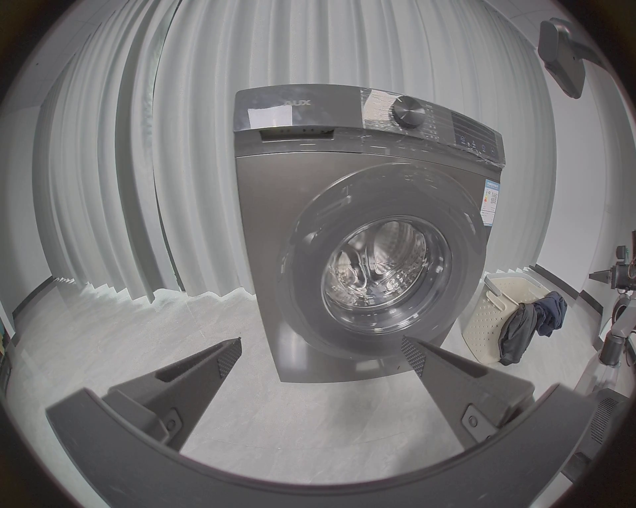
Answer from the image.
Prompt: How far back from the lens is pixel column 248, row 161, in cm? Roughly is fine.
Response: 26 centimetres

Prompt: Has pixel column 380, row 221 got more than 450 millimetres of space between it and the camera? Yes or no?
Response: no

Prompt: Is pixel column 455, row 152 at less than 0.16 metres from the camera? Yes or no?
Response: no

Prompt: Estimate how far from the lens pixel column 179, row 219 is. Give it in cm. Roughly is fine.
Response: 81 centimetres

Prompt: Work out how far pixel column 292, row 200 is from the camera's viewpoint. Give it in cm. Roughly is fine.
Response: 29 centimetres

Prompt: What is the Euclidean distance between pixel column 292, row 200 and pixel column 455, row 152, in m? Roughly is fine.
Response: 0.33 metres

